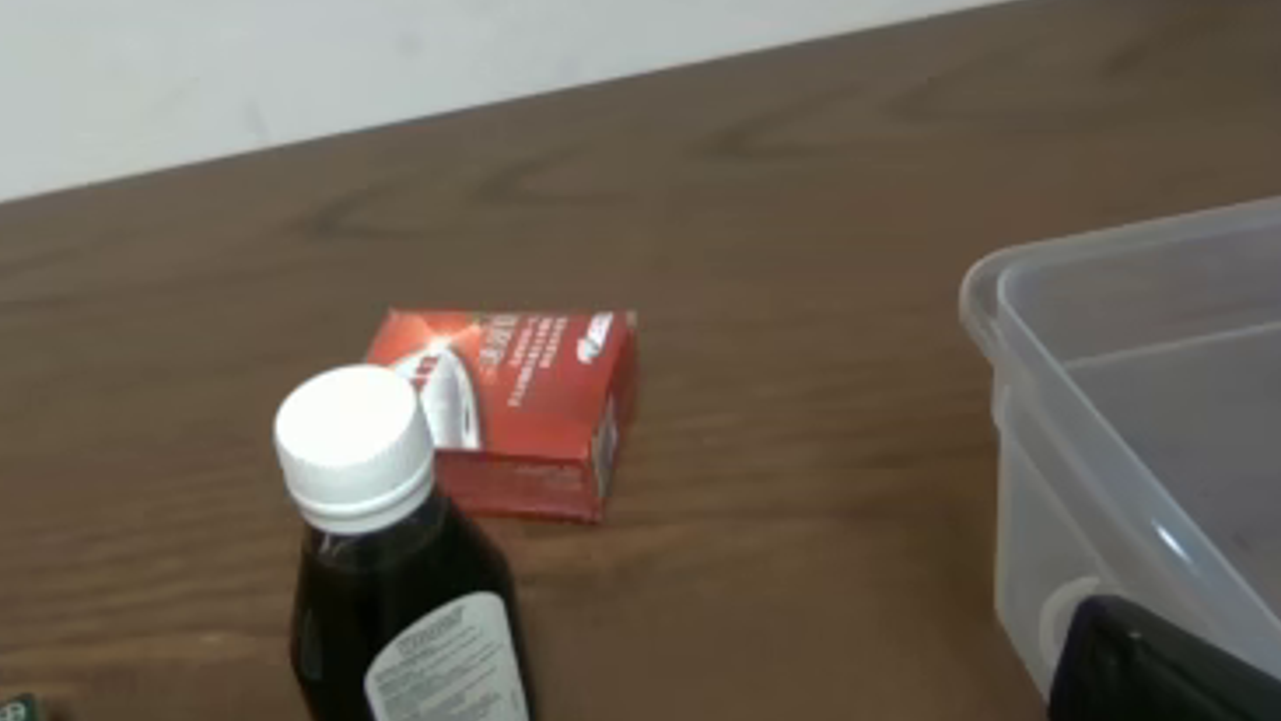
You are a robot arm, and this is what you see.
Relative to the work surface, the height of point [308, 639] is 6.2 cm.
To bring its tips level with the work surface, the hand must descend 16.9 cm.
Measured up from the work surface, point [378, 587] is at 7.6 cm.
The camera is 24.6 cm above the work surface.
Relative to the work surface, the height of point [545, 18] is 4.3 cm.
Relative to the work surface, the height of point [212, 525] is 0.0 cm.
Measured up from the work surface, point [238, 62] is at 5.2 cm.
